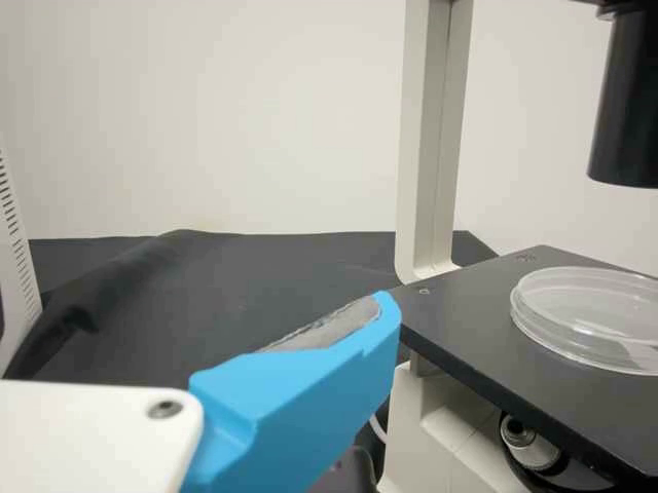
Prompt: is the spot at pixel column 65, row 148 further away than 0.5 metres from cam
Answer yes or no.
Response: Yes.

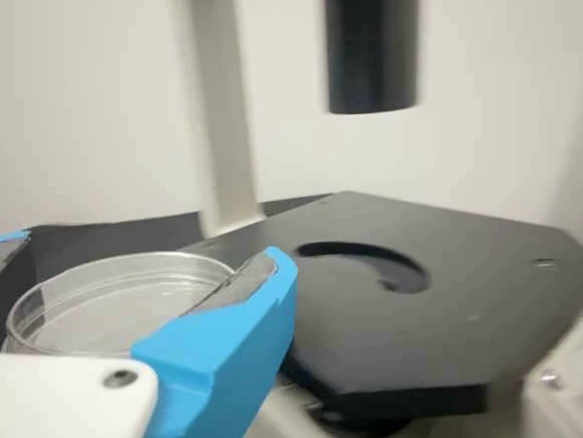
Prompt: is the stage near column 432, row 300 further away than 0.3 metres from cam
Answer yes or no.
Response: No.

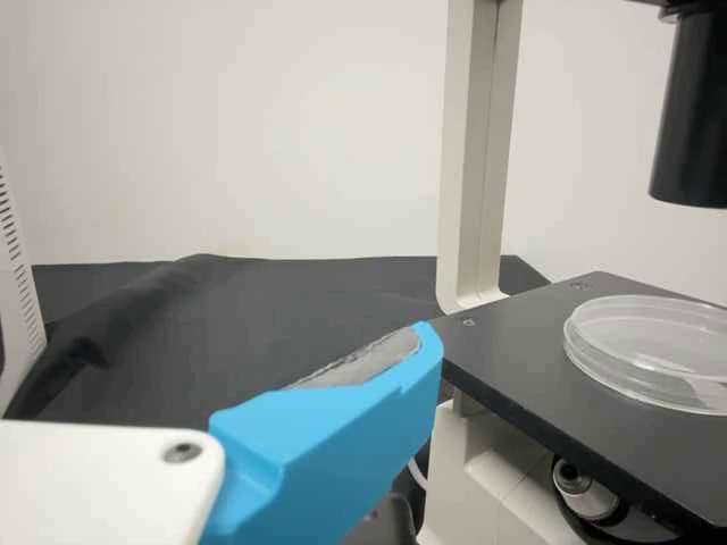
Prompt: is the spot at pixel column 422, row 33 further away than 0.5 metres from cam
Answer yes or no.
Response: Yes.

